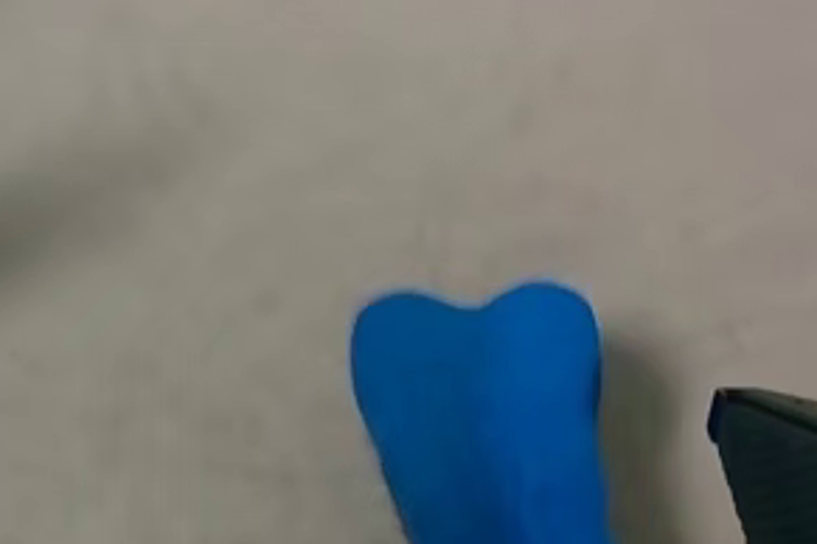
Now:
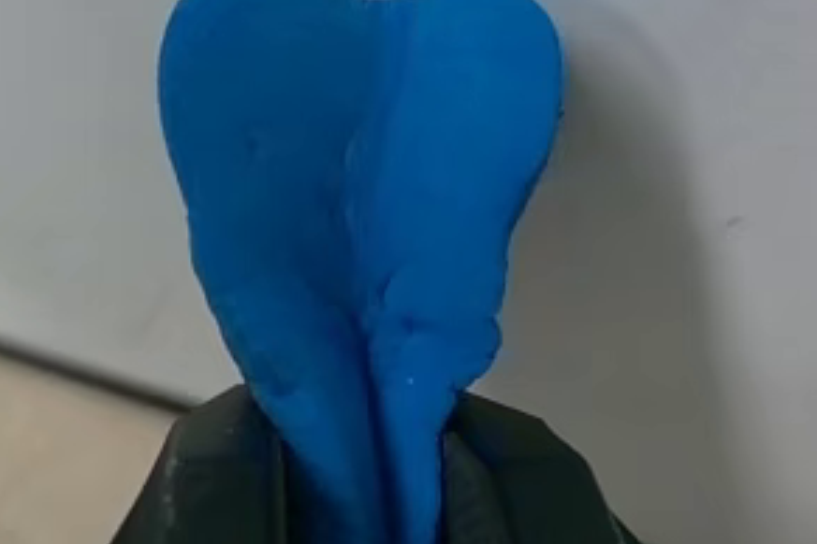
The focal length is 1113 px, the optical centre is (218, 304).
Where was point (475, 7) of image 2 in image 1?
moved
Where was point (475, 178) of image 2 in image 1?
moved
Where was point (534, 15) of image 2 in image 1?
moved
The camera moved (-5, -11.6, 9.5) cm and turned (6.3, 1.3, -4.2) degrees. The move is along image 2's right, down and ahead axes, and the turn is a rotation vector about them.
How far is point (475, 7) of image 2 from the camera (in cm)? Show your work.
In image 1: it moved, so can't triangulate
Depth ~ 9.0 cm
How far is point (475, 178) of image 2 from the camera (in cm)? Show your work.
In image 1: it moved, so can't triangulate
Depth ~ 8.9 cm
